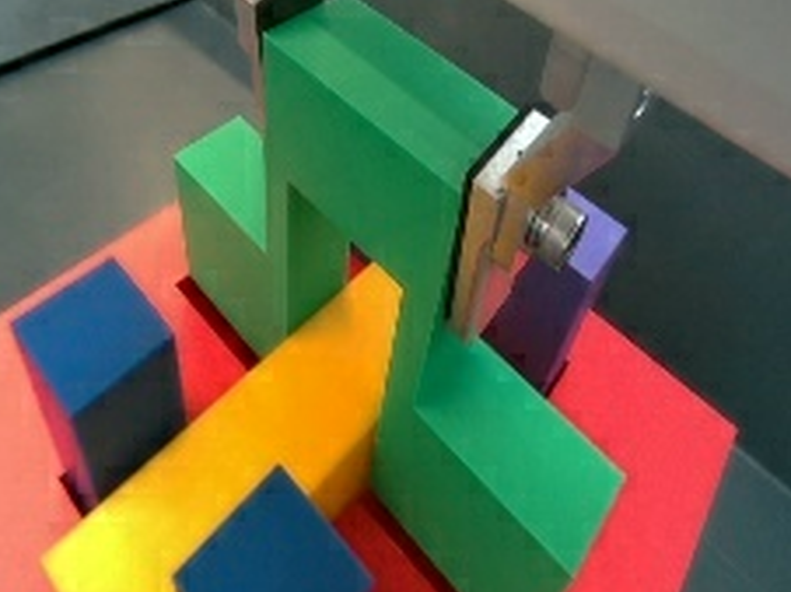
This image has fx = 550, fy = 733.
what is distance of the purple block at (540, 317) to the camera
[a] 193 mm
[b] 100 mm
[a]
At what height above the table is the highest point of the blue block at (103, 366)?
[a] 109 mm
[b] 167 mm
[a]
